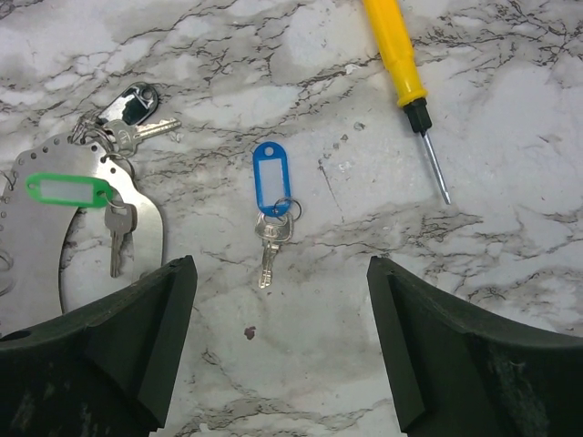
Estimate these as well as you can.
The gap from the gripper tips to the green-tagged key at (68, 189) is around 0.18 m.
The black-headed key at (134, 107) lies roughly 0.16 m from the fingertips.
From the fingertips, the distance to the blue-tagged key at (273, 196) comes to 0.09 m.
